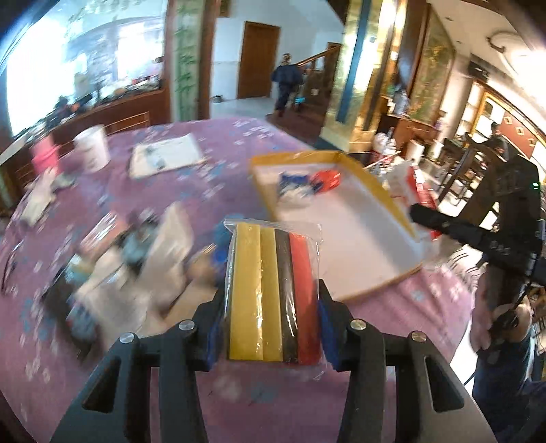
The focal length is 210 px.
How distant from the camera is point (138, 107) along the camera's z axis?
0.82 m

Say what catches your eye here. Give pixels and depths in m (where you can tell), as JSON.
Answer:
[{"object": "door", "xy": [257, 61], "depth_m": 3.666}, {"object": "pink cup", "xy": [44, 153]}, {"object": "white tub", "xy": [92, 148]}, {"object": "purple flowered tablecloth", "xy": [42, 363]}]

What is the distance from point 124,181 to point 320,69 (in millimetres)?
3829

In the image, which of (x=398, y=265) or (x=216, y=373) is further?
(x=398, y=265)

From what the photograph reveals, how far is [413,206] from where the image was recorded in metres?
0.16

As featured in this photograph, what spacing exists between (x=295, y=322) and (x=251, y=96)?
5337mm

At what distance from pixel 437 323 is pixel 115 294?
39.9 centimetres

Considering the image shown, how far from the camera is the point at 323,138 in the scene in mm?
2225

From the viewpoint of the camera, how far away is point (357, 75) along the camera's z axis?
1517 mm

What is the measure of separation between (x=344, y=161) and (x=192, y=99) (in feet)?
3.91

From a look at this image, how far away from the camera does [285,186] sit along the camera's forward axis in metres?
0.35

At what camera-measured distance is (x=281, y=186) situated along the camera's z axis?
360 mm

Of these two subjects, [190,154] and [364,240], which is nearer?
[364,240]

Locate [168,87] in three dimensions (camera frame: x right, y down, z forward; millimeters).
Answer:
(-580, -794, 857)

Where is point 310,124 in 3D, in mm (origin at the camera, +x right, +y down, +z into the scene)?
(539, -1488, 2672)

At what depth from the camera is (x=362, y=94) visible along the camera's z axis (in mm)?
1580

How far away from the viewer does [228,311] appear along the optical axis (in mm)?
88

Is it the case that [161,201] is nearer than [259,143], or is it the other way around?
[161,201]
